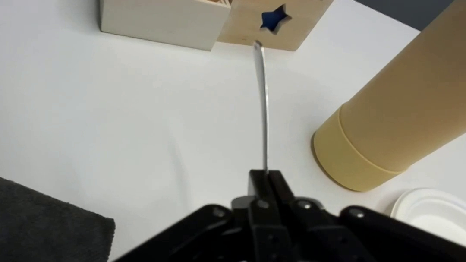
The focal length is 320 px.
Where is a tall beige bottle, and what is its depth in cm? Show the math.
Pixel: (413, 108)
Opposite edges: (385, 67), (452, 139)
Apparent size = √((452 − 385)² + (139 − 67)²) = 98 px
Real size ≈ 8.5 cm
Depth = focal length × real size / apparent size = 320 × 8.5 / 98 = 27.8 cm
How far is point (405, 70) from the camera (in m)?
0.269
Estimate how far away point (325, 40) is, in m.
0.527
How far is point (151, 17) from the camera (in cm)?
34.0
